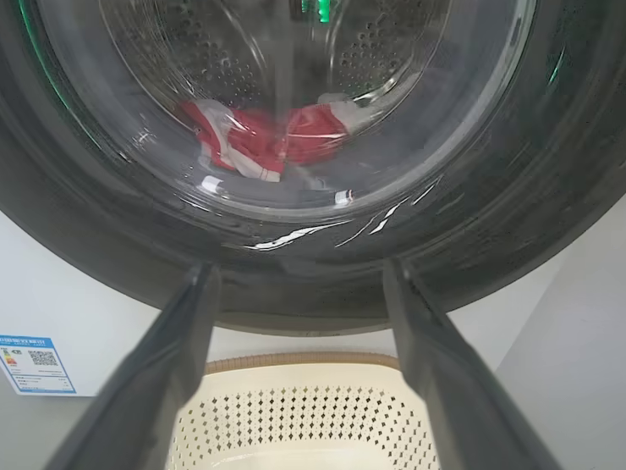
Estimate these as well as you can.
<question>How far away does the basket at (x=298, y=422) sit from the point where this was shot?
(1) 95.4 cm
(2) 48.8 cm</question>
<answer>2</answer>
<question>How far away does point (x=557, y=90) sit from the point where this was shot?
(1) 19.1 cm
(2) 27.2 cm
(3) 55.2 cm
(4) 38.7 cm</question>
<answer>2</answer>
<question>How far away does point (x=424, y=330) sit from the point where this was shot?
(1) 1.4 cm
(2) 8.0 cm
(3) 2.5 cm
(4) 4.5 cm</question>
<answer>2</answer>
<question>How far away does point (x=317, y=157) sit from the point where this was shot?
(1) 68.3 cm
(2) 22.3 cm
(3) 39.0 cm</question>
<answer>3</answer>
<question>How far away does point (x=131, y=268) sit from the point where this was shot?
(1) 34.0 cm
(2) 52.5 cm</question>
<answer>1</answer>
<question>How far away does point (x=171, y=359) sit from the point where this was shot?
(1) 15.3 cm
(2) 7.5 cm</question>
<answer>2</answer>
